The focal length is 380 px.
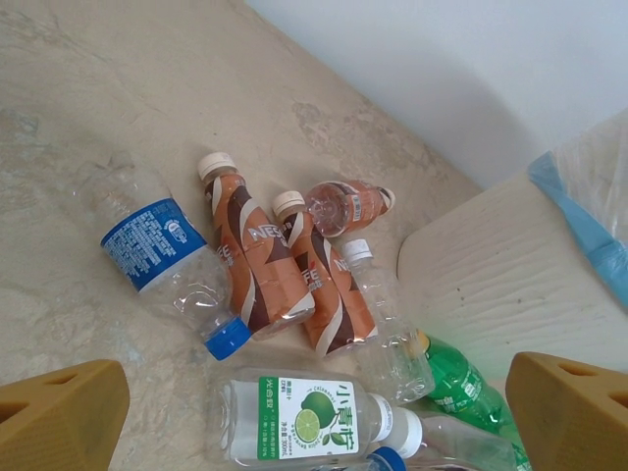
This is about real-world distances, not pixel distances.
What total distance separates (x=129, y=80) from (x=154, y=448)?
30.4cm

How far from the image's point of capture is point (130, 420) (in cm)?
24.1

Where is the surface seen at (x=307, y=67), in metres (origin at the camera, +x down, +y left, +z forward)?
(-0.248, 0.004, 0.570)

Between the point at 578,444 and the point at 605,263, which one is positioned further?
the point at 605,263

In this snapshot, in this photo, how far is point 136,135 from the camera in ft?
1.082

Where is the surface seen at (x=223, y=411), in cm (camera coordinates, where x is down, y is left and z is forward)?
(12.8, 6.2, 27.3)

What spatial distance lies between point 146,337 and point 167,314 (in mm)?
22

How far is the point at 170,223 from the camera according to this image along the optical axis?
25.3 cm

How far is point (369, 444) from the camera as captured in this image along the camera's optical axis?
31.5 cm

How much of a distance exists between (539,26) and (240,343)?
62.5cm

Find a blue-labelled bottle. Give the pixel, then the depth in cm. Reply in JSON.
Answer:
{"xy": [147, 243], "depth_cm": 24.2}

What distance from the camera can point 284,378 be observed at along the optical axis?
281 millimetres

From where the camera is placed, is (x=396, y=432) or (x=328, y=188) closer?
(x=396, y=432)

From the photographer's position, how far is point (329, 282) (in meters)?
0.333

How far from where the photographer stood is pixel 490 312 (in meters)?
0.398

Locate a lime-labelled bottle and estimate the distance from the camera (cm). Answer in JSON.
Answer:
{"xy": [314, 417], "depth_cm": 28.2}

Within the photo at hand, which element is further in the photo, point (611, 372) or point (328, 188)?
point (328, 188)

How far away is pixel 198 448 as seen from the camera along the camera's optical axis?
26.0 cm

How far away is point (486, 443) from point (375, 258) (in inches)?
9.02
